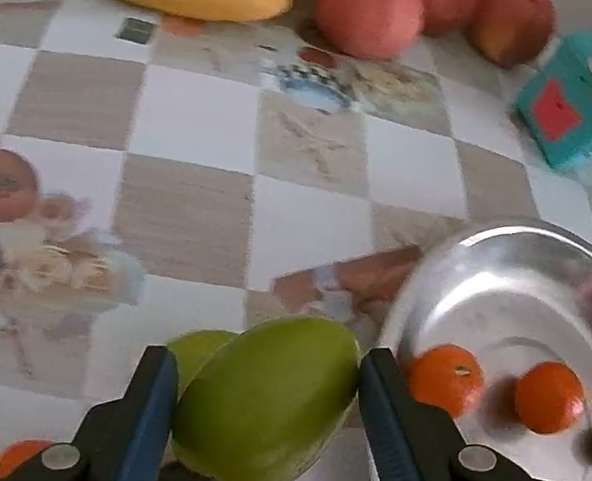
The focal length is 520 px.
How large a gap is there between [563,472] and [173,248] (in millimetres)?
246

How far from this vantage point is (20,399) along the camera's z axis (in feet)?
0.594

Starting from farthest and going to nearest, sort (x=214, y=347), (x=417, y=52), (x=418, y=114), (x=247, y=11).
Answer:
(x=417, y=52) > (x=418, y=114) > (x=247, y=11) > (x=214, y=347)

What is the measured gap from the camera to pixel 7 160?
0.220 meters

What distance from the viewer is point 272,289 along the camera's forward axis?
23.8 cm

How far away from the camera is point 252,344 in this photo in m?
0.114

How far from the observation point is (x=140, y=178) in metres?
0.239

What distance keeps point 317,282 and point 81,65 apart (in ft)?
0.567

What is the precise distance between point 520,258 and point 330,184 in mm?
118

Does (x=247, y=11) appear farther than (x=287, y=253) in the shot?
Yes

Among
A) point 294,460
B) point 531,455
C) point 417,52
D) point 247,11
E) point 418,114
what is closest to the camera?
point 294,460

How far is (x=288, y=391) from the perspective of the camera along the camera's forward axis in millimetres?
107

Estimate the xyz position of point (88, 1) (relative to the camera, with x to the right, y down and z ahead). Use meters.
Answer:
(-0.128, -0.149, 0.279)

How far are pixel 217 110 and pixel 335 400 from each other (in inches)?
7.73

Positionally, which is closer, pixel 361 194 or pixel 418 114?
pixel 361 194

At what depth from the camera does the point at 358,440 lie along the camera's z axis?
0.220 metres

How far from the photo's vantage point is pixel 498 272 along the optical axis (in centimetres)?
27.7

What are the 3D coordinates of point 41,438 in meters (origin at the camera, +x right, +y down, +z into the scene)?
(-0.100, 0.080, 0.178)

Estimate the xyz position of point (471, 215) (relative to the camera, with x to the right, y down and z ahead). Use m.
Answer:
(0.106, -0.014, 0.299)

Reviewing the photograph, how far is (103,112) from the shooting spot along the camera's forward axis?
248mm

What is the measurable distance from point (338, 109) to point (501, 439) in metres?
0.208

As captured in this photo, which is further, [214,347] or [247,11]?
[247,11]

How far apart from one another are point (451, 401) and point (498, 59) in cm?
28.9
